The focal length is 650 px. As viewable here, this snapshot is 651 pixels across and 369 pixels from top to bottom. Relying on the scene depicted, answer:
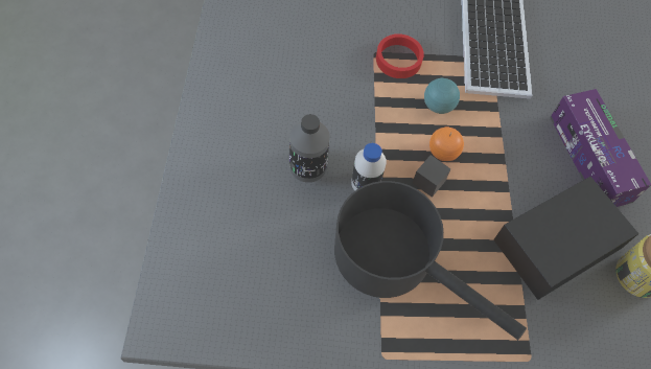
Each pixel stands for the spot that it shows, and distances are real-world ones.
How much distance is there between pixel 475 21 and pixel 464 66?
11.3 centimetres

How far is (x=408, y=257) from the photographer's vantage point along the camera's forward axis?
43.28 inches

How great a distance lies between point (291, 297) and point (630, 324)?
56.5 centimetres

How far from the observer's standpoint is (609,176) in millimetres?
1117

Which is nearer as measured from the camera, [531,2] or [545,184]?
[545,184]

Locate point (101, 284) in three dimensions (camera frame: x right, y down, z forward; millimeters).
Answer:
(-607, 273, 1790)

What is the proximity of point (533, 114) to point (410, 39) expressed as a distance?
0.28 meters

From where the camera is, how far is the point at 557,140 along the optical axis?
1.23 meters

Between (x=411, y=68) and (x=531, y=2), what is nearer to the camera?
(x=411, y=68)

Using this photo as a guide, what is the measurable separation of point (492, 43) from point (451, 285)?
0.57 m

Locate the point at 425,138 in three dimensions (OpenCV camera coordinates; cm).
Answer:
(18.8, -8.6, 121.8)

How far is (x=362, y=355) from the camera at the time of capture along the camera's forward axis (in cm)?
102.3

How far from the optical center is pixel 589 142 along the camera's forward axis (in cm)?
114.8

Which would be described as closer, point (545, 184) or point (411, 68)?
point (545, 184)

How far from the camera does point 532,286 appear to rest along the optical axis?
1.07 metres

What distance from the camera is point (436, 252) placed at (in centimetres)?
103.3

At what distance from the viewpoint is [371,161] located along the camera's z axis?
1.07m
